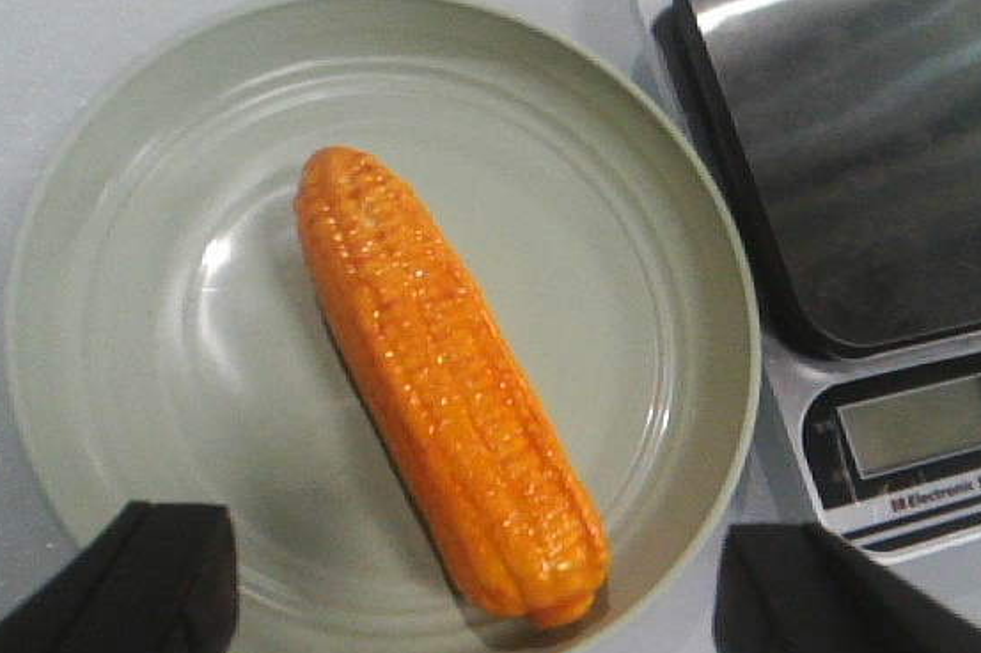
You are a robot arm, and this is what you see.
1. Suppose you trimmed away the left half of the picture. Would most of the plate at (176, 375) remain?
no
2. Which half of the photo, left or right, would you crop off to get rid of the part of the plate at (176, 375)?
left
